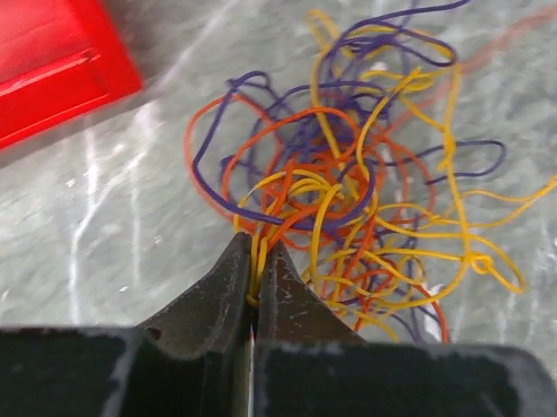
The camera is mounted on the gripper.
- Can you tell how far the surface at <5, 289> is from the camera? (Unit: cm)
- 23.7 cm
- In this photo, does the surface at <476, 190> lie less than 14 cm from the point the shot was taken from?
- no
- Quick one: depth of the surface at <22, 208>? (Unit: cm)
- 23.5 cm
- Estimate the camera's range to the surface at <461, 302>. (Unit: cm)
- 26.9 cm
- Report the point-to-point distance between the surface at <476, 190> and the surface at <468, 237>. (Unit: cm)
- 2.6 cm
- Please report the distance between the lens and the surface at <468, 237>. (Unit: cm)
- 26.6 cm
